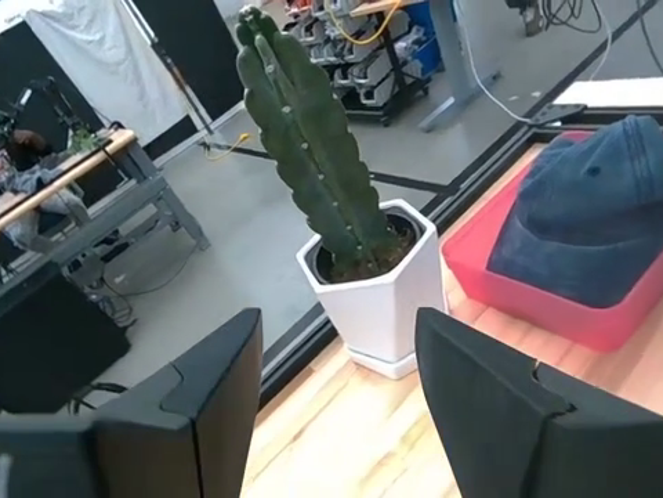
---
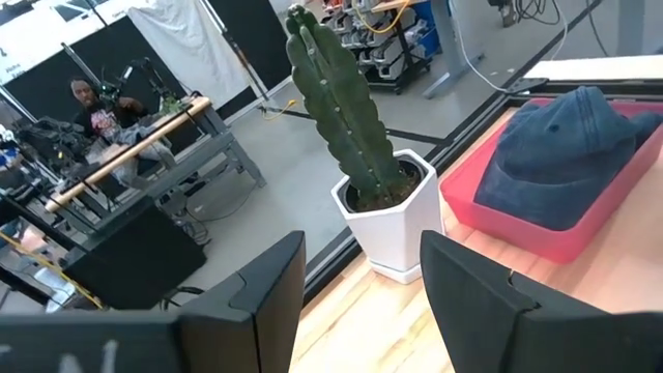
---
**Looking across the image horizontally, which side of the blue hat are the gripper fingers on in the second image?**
left

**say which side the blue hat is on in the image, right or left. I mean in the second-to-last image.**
right

